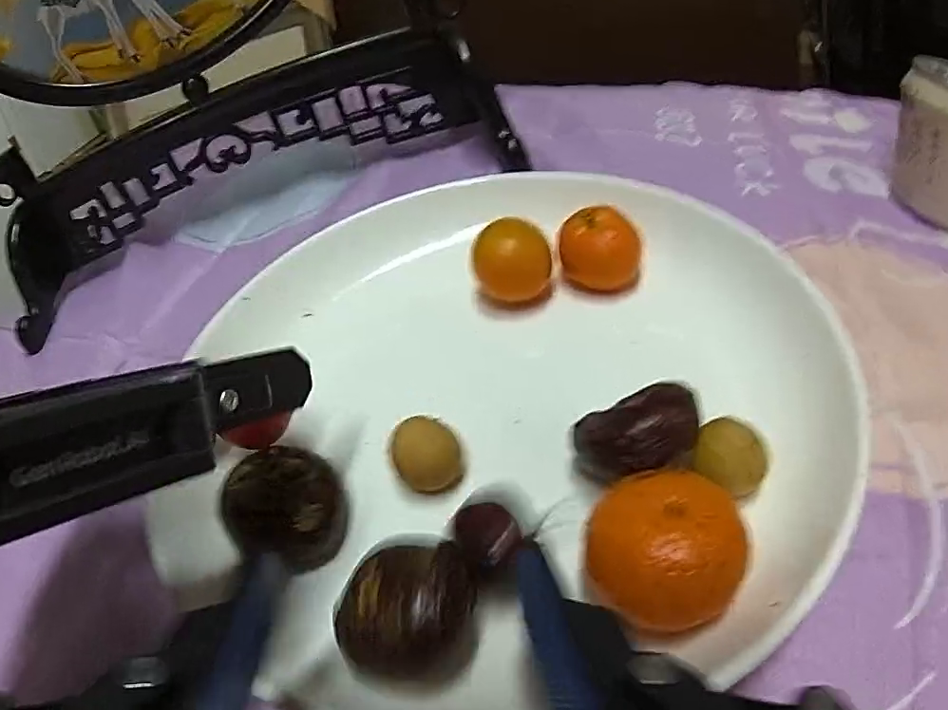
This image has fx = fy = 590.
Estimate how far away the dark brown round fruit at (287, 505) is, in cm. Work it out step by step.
Physical span ≈ 4.3 cm
Edges: (224, 483), (345, 526)
Span in the image = √((345 − 224)² + (526 − 483)²) = 128 px
Depth = focal length × physical span ÷ span in the image = 590 × 4.3 ÷ 128 = 19.8 cm
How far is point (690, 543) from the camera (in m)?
0.127
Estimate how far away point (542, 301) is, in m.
0.250
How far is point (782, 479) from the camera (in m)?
0.157
